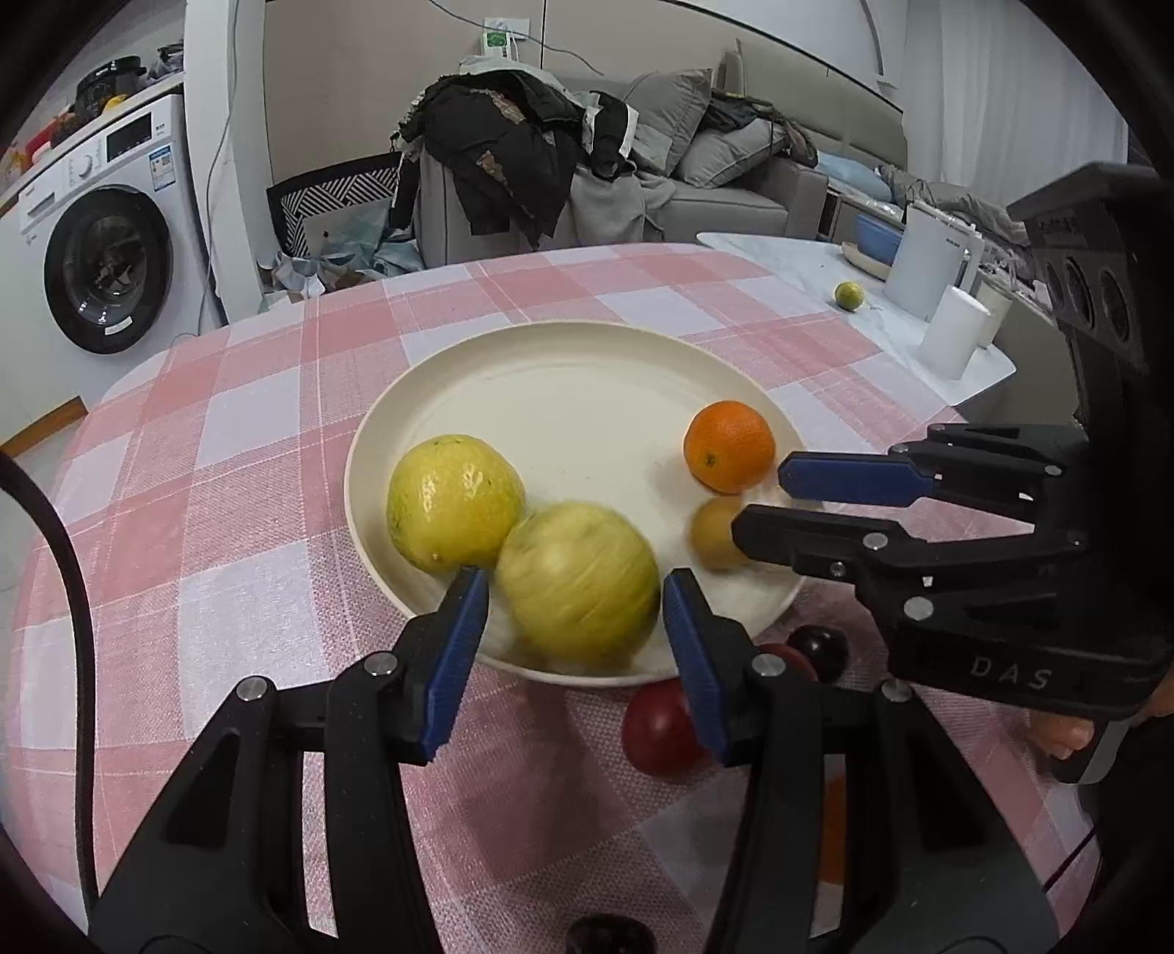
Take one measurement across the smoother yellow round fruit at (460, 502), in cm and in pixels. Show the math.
Actual size ≈ 4.7 cm
Edge pixels: (385, 512), (525, 494)
Size in the image = sqrt((525 - 385)^2 + (512 - 494)^2) = 141 px
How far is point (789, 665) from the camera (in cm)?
7.3
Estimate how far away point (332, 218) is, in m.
1.283
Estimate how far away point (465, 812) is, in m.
0.102
